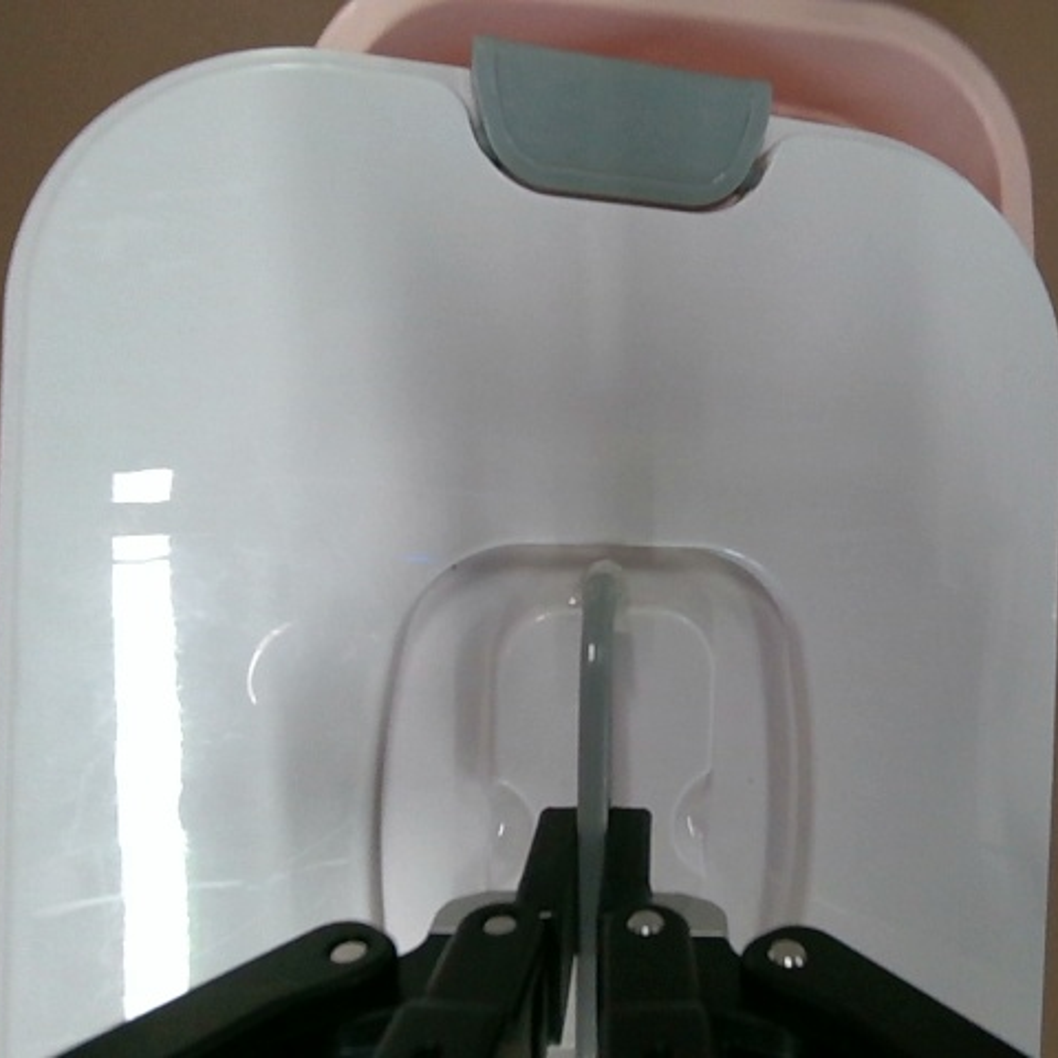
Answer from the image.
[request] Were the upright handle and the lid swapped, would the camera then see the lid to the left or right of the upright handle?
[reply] right
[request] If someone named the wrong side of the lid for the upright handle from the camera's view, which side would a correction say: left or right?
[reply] right
